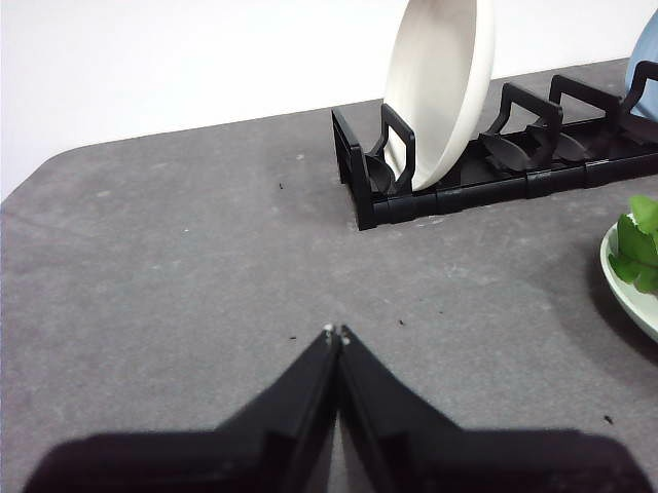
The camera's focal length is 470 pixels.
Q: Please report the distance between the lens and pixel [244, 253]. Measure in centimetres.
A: 40.5 cm from the camera.
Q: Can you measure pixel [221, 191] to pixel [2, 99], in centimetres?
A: About 41.5 cm apart.
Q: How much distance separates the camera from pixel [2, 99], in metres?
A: About 0.672 m.
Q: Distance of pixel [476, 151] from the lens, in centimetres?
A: That's 50.6 cm.
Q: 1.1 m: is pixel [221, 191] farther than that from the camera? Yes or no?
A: No
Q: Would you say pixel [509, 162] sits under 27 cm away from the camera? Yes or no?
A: No
